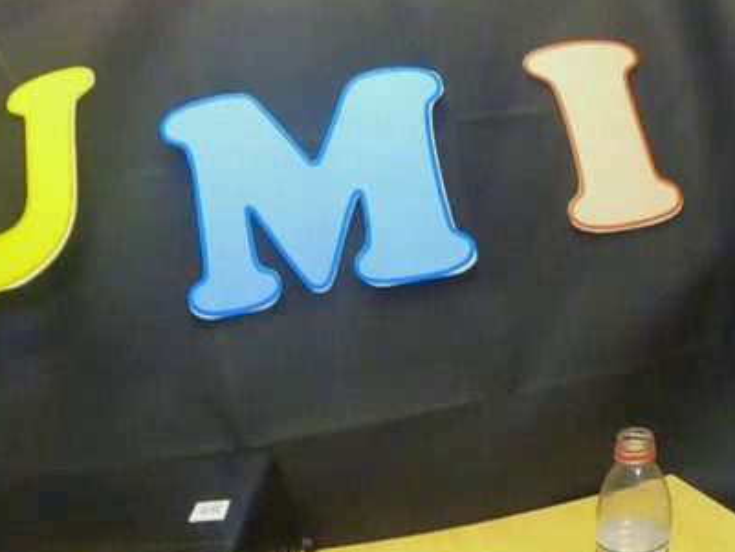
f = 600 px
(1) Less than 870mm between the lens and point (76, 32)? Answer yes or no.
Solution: yes
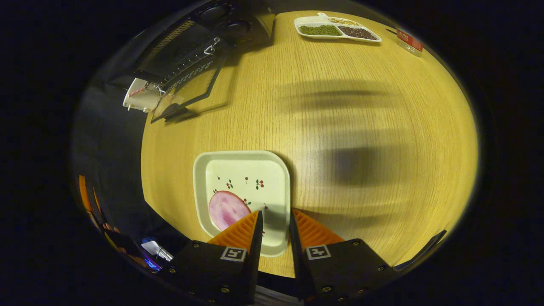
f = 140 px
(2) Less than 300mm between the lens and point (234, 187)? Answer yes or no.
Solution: yes
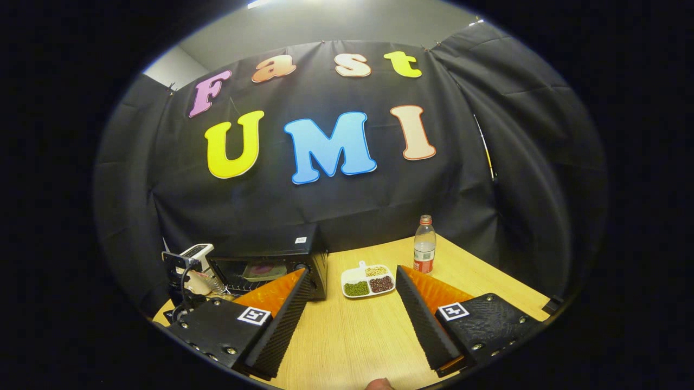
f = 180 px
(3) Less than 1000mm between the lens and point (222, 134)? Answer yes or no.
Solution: yes
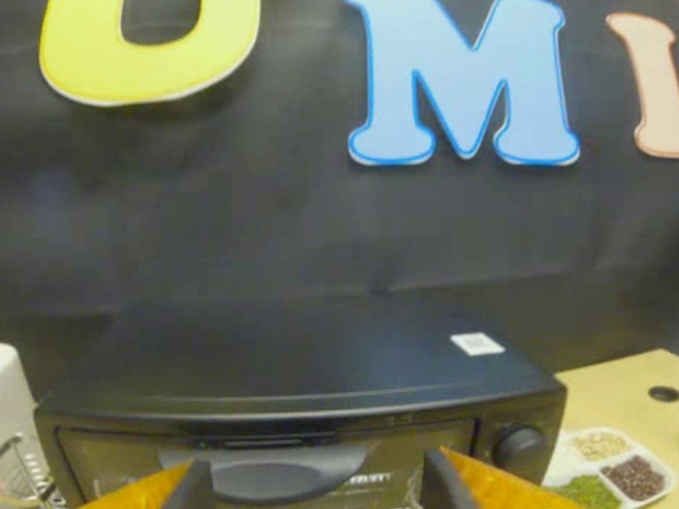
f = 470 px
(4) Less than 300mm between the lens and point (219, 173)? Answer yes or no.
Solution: no
